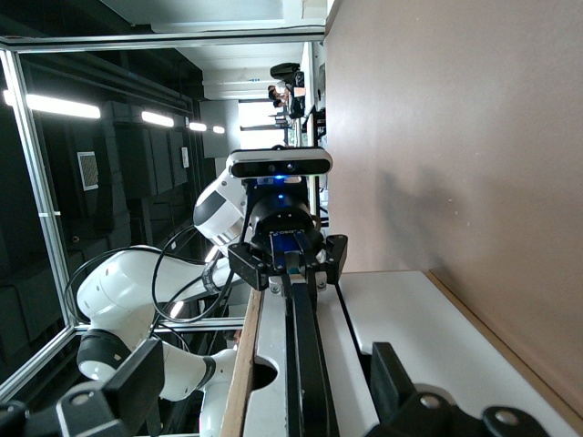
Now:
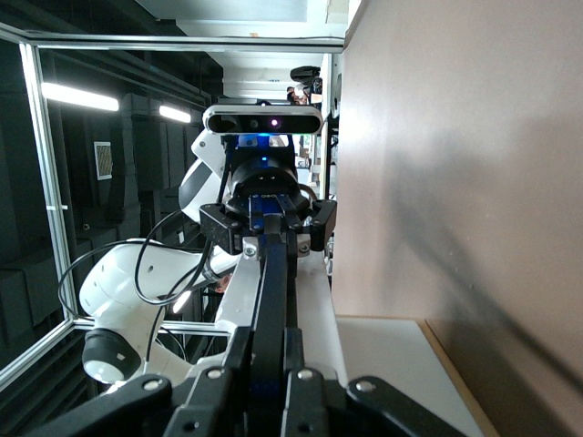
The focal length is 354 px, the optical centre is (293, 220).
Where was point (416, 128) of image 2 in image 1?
[406, 95]
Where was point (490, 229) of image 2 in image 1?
[485, 167]
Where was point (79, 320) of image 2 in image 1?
[81, 326]
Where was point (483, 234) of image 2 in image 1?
[478, 173]
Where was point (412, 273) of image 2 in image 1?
[412, 232]
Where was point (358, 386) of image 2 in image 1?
on the gripper
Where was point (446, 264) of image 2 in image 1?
[446, 212]
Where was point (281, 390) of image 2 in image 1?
moved
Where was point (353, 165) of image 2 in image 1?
[344, 147]
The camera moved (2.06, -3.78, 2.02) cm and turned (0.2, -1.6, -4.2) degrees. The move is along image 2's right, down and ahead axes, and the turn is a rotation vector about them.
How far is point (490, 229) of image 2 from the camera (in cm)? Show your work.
Same point in image 1: (485, 167)
Lens distortion: small
Corrected for the turn = (485, 167) rotated by (-0.2, 1.6, 4.2) degrees = (501, 182)
Shift in y = 182 - 229 = -47 px
Pixels from centre = 182 - 220 = -38 px
Depth = (focal length * move down - pixels from centre * move ahead) / shift = (354 * (-3.78) - (-38) * 2.02) / (-47) = (-1338.12 - (-76.76)) / (-47) = -1261.36 / (-47) = 26.8 cm
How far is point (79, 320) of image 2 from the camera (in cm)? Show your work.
Same point in image 1: (81, 326)
Lens distortion: small
Corrected for the turn = (81, 326) rotated by (-0.2, 1.6, 4.2) degrees = (87, 310)
Shift in y = 310 - 320 = -10 px
Pixels from centre = 310 - 220 = 90 px
Depth = (focal length * move down - pixels from centre * move ahead) / shift = (354 * (-3.78) - 90 * 2.02) / (-10) = (-1338.12 - 181.8) / (-10) = -1519.92 / (-10) = 152.0 cm
